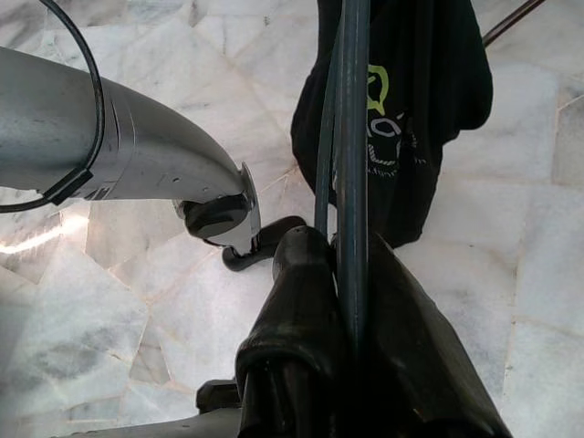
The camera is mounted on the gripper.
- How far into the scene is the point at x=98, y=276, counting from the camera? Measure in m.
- It's 0.836 meters away.
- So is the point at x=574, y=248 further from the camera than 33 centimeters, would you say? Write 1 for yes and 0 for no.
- 1
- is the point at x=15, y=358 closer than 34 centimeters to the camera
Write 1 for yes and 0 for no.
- 0
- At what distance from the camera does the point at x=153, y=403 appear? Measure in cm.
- Approximately 72.2 centimeters.
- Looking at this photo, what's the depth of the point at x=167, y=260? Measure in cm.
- 80.9 centimeters from the camera.
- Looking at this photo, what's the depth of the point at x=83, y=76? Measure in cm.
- The camera is 24.2 centimeters from the point at x=83, y=76.
